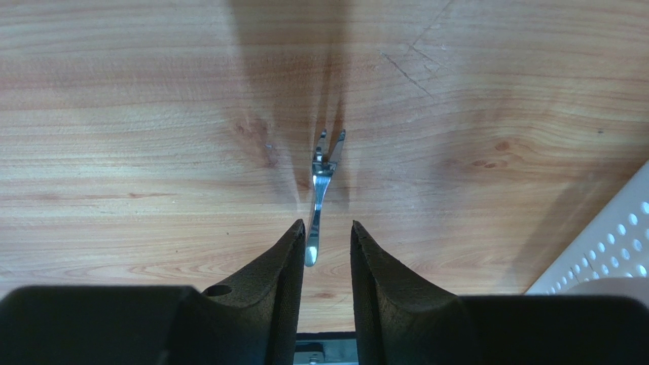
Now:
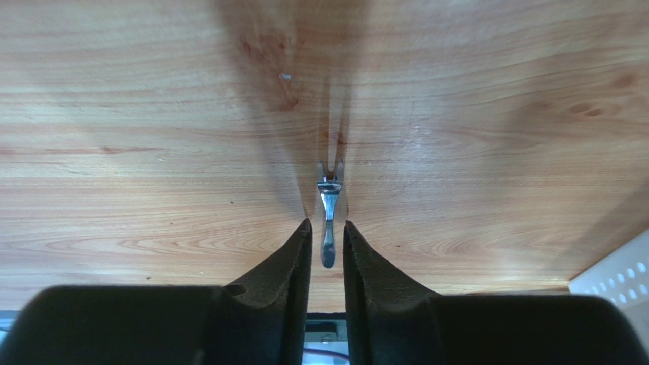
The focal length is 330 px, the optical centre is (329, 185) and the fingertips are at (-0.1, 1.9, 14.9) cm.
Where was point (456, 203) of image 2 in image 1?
[407, 231]
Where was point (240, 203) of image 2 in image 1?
[234, 234]
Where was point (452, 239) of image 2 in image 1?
[411, 260]
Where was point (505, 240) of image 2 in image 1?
[455, 260]
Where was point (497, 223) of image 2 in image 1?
[445, 247]
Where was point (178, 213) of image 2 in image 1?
[182, 243]
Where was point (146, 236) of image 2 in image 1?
[153, 263]
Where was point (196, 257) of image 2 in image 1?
[194, 280]
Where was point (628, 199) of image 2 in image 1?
[541, 226]
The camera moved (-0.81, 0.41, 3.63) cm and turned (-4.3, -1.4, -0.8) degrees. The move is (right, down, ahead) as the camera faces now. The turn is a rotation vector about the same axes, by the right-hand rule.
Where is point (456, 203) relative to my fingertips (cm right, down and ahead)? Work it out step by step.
In image 1: (407, 231)
Lens distortion: small
With the camera's turn undone = (407, 231) rotated by (4.3, 1.4, 0.8) degrees = (414, 207)
Disparity in x = 414 - 456 = -42 px
Pixels from centre = 414 - 329 = 85 px
Depth = (focal length · move right - pixels from centre · move ahead) / disparity = (330 · (-0.81) - 85 · 3.63) / (-42) = (-267.3 - 308.55) / (-42) = -575.85 / (-42) = 13.7 cm
Right of the camera = (x - centre x) · depth / focal length = (456 - 329) · 13.7 / 330 = 5.3 cm
Down from the camera = (y - centre y) · depth / focal length = (203 - 185) · 13.7 / 330 = 0.7 cm
From the fingertips = (right, down, depth) - fingertips = (5.3, 0.7, 13.7) - (-0.1, 1.9, 14.9) = (5.4, -1.2, -1.2) cm
Between the fingers? no
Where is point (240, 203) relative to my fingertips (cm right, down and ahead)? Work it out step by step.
In image 1: (234, 234)
Lens distortion: small
With the camera's turn undone = (234, 234) rotated by (4.3, 1.4, 0.8) degrees = (243, 207)
Disparity in y = 207 - 203 = 4 px, too small to triangulate
Depth ≈ 14.2 cm
Right of the camera = (x - centre x) · depth / focal length = (240 - 329) · 14.2 / 330 = -3.8 cm
Down from the camera = (y - centre y) · depth / focal length = (203 - 185) · 14.2 / 330 = 0.8 cm
From the fingertips = (right, down, depth) - fingertips = (-3.8, 0.8, 14.2) - (-0.1, 1.9, 14.9) = (-3.7, -1.1, -0.7) cm
Between the fingers? maybe
